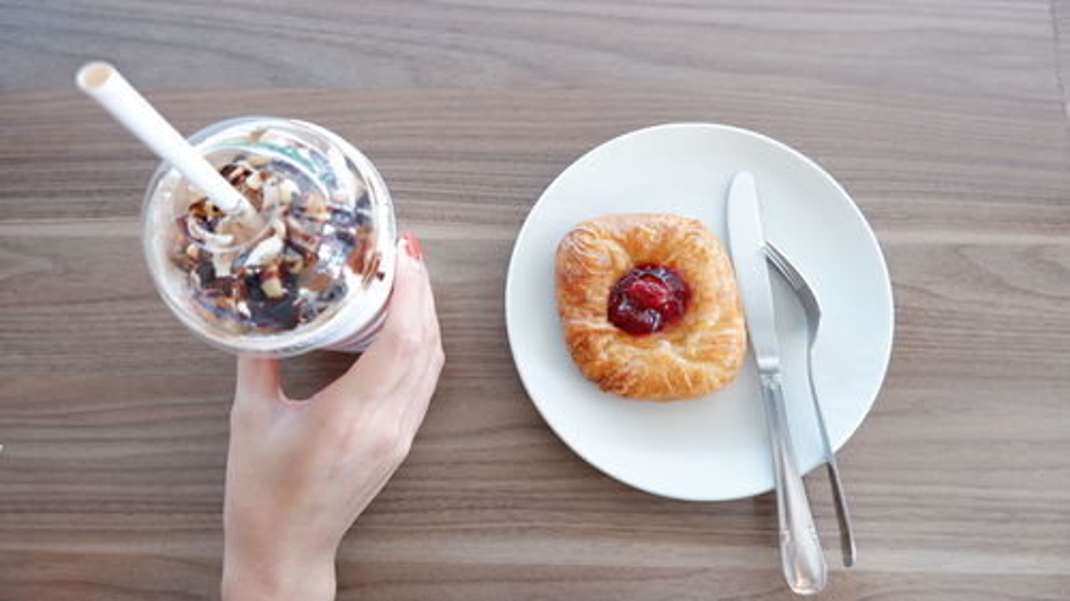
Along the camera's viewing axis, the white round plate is 48.8 cm out.
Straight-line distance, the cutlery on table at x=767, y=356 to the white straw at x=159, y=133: 29.5 cm.
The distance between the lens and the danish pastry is 48.3 cm.
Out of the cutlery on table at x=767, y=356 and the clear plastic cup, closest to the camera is the clear plastic cup.
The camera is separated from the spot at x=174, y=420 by 50.9 cm.
